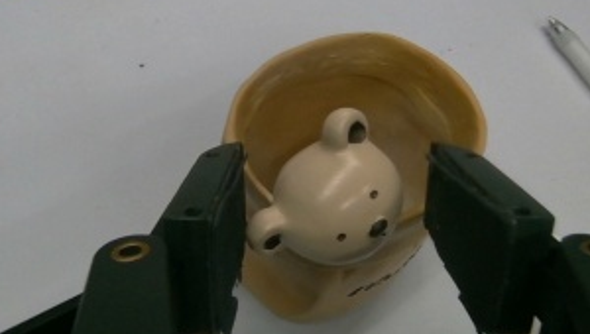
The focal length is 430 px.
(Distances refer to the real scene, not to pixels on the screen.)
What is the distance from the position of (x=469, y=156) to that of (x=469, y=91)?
0.136 ft

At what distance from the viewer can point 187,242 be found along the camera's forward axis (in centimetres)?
7.1

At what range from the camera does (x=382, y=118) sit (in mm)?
160

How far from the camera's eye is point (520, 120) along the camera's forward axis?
22.6 cm

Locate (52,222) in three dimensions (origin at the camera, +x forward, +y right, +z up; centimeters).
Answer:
(18.3, -10.4, -2.4)

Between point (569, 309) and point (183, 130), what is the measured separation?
7.05 inches

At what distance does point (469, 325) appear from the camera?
173mm

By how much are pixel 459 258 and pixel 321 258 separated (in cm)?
2.8

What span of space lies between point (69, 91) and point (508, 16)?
26.3cm

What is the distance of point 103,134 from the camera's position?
8.11 inches

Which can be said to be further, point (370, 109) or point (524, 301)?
point (370, 109)

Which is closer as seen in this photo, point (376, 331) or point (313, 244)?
point (313, 244)

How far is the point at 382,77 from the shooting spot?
0.150m

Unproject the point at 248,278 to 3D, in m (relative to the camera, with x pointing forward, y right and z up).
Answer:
(0.157, -0.017, -0.040)

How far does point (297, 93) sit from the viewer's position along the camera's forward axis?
146 millimetres

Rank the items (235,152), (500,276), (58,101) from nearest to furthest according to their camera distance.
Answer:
(500,276), (235,152), (58,101)

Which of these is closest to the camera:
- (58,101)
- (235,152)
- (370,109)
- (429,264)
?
(235,152)

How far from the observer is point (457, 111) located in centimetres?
13.4

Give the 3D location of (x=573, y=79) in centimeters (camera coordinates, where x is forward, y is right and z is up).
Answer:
(24.4, 16.0, 5.1)

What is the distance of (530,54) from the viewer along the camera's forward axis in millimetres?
252

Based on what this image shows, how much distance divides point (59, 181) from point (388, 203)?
162 millimetres

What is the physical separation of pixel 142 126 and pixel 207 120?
3.2cm

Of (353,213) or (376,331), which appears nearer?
(353,213)
